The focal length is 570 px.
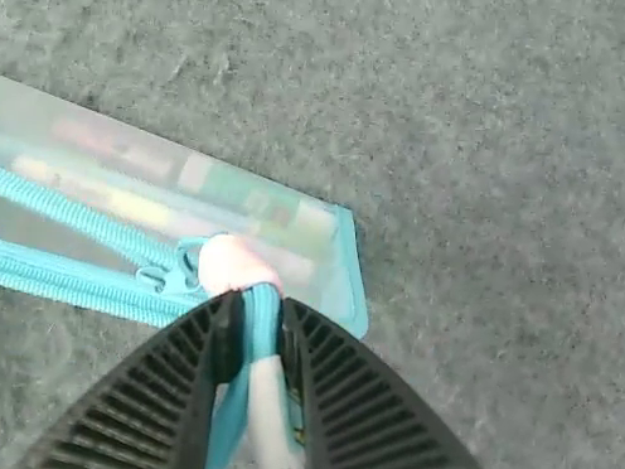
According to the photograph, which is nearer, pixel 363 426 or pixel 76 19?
pixel 363 426

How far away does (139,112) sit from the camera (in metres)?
0.30

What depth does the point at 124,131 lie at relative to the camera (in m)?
0.30

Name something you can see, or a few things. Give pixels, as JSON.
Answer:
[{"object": "slider", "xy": [178, 269]}]

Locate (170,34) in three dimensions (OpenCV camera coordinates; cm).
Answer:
(-7.8, -11.0, 30.9)

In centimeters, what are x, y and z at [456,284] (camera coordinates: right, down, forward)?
(8.2, 2.8, 32.4)

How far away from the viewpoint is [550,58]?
355 millimetres

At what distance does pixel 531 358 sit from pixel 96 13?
1.006 ft

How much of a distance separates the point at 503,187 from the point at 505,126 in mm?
37

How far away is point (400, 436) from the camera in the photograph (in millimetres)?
90

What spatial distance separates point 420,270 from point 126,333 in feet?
0.53

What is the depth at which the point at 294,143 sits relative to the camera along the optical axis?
12.42 inches

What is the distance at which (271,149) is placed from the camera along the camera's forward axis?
312mm

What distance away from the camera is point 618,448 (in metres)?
0.33

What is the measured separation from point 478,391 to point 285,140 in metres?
0.17

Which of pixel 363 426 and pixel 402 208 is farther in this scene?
pixel 402 208

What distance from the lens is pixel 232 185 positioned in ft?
0.99
